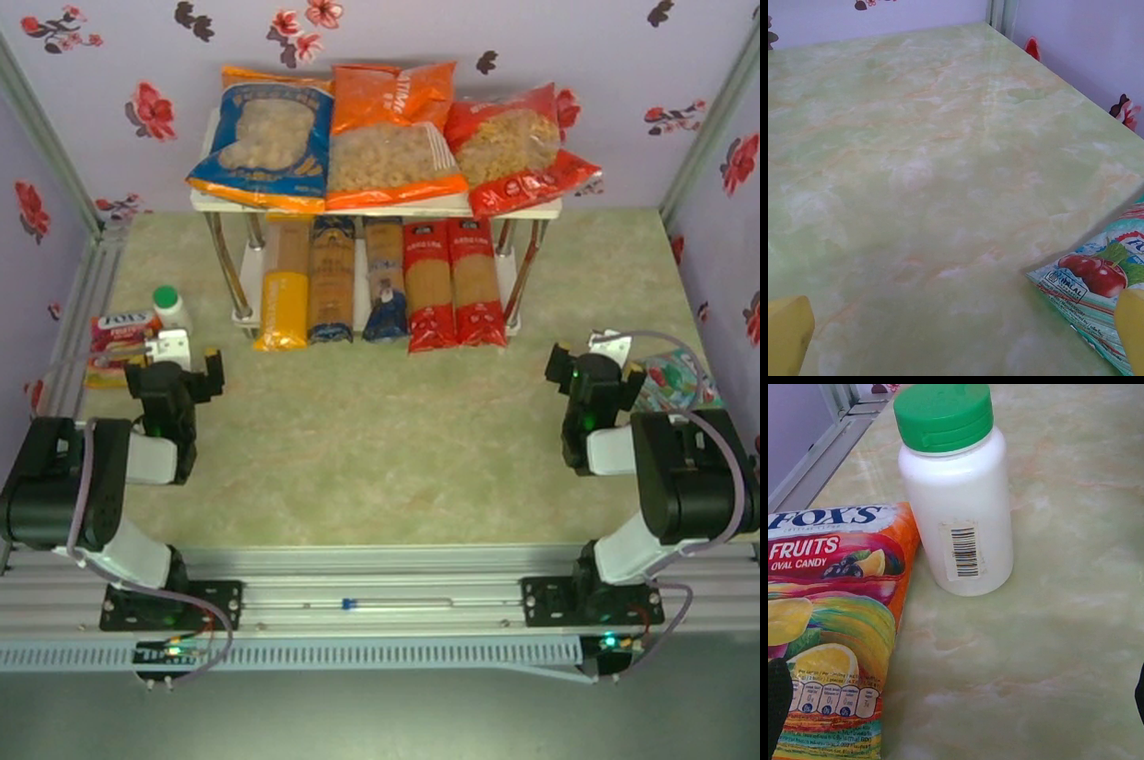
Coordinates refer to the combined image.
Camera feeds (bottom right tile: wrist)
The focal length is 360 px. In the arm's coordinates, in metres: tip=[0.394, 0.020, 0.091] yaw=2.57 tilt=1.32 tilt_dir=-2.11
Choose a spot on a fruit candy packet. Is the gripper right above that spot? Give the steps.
Fruit candy packet: at (818, 617)
Going straight down, the gripper lands at: (990, 750)
Offset right in the picture: about -0.077 m
Offset up in the picture: about 0.050 m
Picture right, in the arm's axes = (cos(yaw), sin(yaw)) = (cos(2.57), sin(2.57)) = (-0.841, 0.541)
Picture up, in the arm's axes = (-sin(yaw), cos(yaw)) = (-0.541, -0.841)
Move = offset right * picture right + offset up * picture up = -0.077 * (-0.841, 0.541) + 0.050 * (-0.541, -0.841) = (0.038, -0.084) m
Target = tip + move = (0.394, 0.020) + (0.038, -0.084) = (0.432, -0.064) m
Distance to move = sqrt(0.038^2 + (-0.084)^2) = 0.092 m
Lined up (within 0.02 m)? 0.092 >= 0.02, so no
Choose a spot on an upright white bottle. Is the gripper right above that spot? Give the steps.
Upright white bottle: at (956, 497)
Going straight down, the gripper lands at: (990, 750)
Offset right in the picture: about -0.005 m
Offset up in the picture: about 0.076 m
Picture right, in the arm's axes = (cos(yaw), sin(yaw)) = (cos(2.57), sin(2.57)) = (-0.841, 0.541)
Picture up, in the arm's axes = (-sin(yaw), cos(yaw)) = (-0.541, -0.841)
Move = offset right * picture right + offset up * picture up = -0.005 * (-0.841, 0.541) + 0.076 * (-0.541, -0.841) = (-0.037, -0.067) m
Target = tip + move = (0.394, 0.020) + (-0.037, -0.067) = (0.357, -0.047) m
Distance to move = sqrt((-0.037)^2 + (-0.067)^2) = 0.077 m
Lined up (within 0.02 m)? 0.077 >= 0.02, so no
